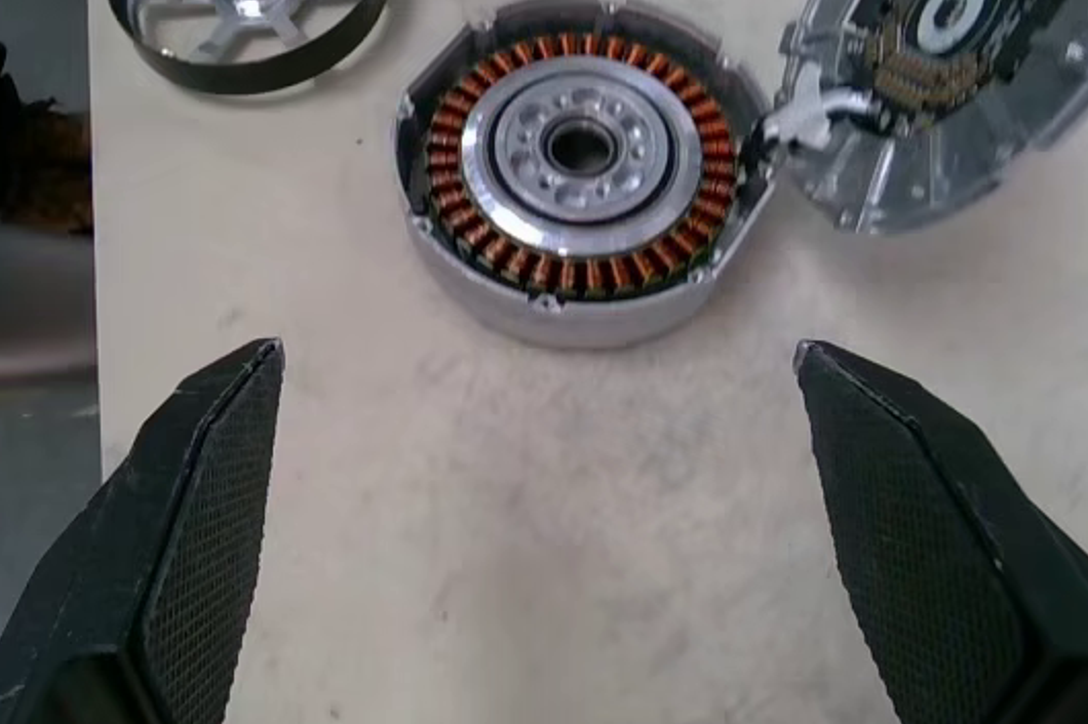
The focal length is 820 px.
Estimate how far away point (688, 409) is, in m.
0.189
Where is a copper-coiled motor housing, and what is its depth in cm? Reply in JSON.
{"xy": [581, 204], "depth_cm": 19.2}
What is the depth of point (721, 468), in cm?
18.2
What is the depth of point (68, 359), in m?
0.418
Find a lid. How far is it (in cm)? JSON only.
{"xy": [951, 44], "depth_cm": 15.0}
